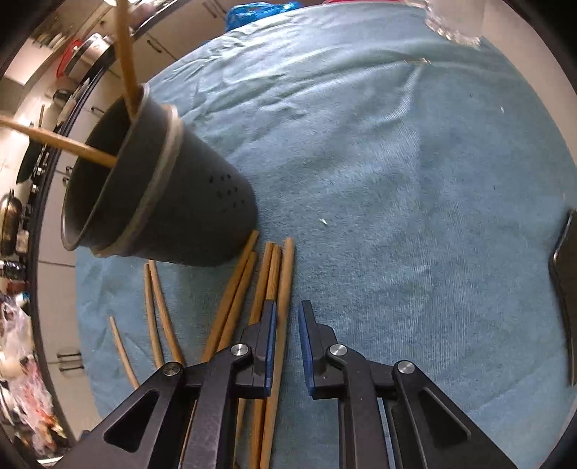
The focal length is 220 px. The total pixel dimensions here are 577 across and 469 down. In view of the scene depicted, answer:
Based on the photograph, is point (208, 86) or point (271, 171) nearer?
point (271, 171)

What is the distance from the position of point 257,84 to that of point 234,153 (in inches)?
3.18

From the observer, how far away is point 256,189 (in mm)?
149

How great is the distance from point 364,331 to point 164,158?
0.129m

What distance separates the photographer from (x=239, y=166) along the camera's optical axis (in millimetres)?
157

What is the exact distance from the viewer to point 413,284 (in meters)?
0.109

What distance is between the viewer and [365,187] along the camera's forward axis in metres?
0.126

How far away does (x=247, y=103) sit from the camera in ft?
0.546

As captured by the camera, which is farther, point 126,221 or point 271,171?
point 271,171

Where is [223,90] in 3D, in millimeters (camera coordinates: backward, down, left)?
(-182, -167, 65)

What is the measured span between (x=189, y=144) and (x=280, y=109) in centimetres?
10.6

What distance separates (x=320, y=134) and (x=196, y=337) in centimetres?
17.3

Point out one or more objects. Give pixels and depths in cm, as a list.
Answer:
- loose chopsticks (285, 289): 13.0 cm
- cup (202, 202): 9.6 cm

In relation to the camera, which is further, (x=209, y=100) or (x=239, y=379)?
(x=209, y=100)

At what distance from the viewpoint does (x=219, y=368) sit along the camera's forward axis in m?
0.068

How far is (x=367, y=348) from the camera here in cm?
11.2

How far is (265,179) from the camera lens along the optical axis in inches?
5.82

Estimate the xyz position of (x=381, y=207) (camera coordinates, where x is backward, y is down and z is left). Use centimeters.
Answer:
(-12.1, -2.5, -5.8)
